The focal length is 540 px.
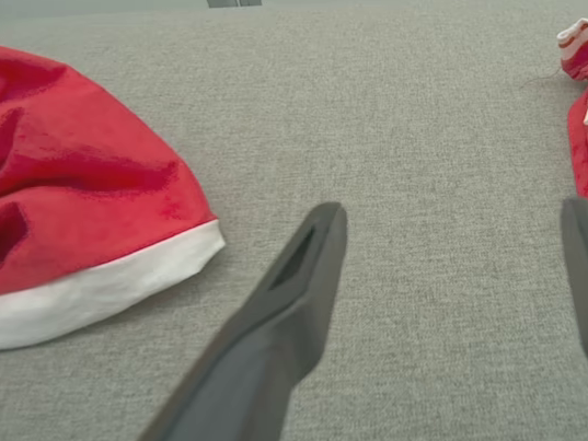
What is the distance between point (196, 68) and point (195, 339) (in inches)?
7.80

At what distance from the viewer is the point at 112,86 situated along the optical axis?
34.2cm

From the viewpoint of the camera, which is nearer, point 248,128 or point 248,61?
point 248,128

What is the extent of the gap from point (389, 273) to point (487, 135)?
0.327ft

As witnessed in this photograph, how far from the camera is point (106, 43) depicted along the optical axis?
40.4 centimetres

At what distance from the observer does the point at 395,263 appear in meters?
0.213

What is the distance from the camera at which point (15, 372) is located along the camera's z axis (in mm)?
213

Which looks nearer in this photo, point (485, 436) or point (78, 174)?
point (485, 436)

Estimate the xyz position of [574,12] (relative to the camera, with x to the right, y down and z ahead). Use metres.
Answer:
(0.208, -0.157, 0.362)

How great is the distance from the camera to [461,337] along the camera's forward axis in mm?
186

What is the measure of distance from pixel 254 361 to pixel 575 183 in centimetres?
20.1

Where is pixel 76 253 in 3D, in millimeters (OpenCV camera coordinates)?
(-71, 10, 205)

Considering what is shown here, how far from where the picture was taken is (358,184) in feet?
0.810

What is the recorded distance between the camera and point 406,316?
0.196 metres

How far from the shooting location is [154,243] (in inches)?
8.32

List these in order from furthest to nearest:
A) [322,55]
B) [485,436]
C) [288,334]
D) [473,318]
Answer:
[322,55] > [473,318] > [485,436] > [288,334]

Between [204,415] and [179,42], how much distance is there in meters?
0.358

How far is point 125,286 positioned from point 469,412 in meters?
0.125

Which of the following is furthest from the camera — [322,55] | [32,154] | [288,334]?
[322,55]

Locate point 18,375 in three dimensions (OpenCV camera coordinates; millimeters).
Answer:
(-91, 52, 212)

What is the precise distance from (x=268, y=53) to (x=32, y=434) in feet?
0.810

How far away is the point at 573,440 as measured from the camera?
0.158m

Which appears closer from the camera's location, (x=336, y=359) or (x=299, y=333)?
(x=299, y=333)
